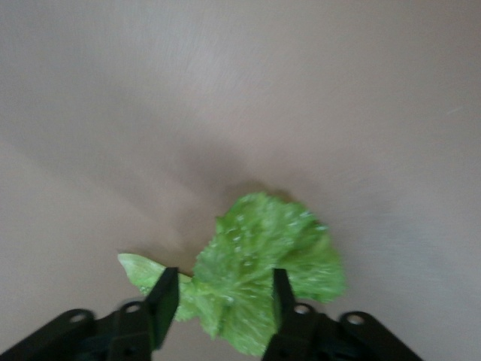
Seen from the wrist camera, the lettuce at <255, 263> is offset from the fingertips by 2.0 cm right.
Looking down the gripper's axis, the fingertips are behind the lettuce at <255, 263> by 5.0 cm.
